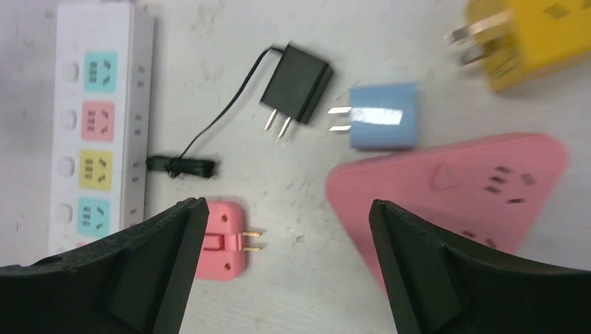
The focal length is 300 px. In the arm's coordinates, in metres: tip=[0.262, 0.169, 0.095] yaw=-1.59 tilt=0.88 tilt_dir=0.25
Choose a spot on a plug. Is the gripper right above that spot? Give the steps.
Plug: at (382, 109)
Going straight down, the gripper lands at: (325, 186)
Offset right in the picture ≈ 0.043 m
Offset up in the picture ≈ 0.054 m
Picture right, in the arm's axes = (cos(yaw), sin(yaw)) = (cos(-1.59), sin(-1.59)) = (-0.019, -1.000)
Picture up, in the arm's axes = (-sin(yaw), cos(yaw)) = (1.000, -0.019)
Move = offset right × picture right + offset up × picture up = 0.043 × (-0.019, -1.000) + 0.054 × (1.000, -0.019) = (0.053, -0.044) m
Goal = tip + move = (0.262, 0.169) + (0.053, -0.044) = (0.315, 0.125) m
Length of the move = √(0.053² + (-0.044)²) = 0.069 m
Lined up (within 0.02 m)? 0.069 ≥ 0.02, so no
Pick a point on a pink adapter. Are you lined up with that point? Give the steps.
Pink adapter: at (224, 248)
Going straight down, the gripper lands at: (325, 186)
Offset right in the picture ≈ -0.080 m
Offset up in the picture ≈ -0.053 m
Picture right, in the arm's axes = (cos(yaw), sin(yaw)) = (cos(-1.59), sin(-1.59)) = (-0.019, -1.000)
Picture up, in the arm's axes = (-sin(yaw), cos(yaw)) = (1.000, -0.019)
Move = offset right × picture right + offset up × picture up = -0.080 × (-0.019, -1.000) + (-0.053) × (1.000, -0.019) = (-0.051, 0.081) m
Goal = tip + move = (0.262, 0.169) + (-0.051, 0.081) = (0.211, 0.250) m
Length of the move = √((-0.051)² + 0.081²) = 0.096 m
Lined up (within 0.02 m)? 0.096 ≥ 0.02, so no
